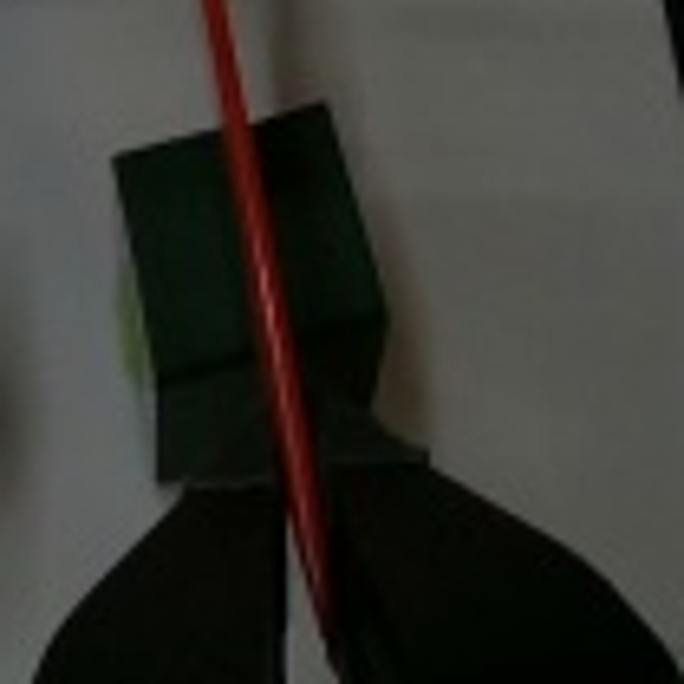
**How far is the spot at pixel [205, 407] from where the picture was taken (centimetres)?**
15.5 centimetres

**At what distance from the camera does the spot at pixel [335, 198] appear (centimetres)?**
16.0 centimetres

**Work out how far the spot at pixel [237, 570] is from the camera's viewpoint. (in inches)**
3.7 inches

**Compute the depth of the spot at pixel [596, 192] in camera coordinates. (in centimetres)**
20.0 centimetres

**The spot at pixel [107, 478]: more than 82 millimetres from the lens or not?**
yep

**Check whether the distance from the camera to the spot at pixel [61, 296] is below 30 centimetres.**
yep

